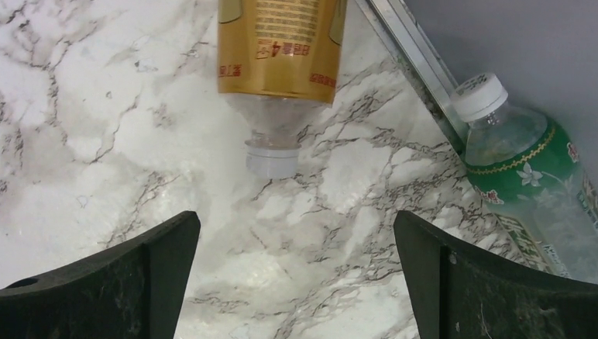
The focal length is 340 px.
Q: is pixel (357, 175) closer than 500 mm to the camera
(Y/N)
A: Y
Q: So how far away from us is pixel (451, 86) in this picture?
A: 228 mm
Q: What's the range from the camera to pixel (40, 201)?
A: 223 mm
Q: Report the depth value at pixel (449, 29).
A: 215 mm
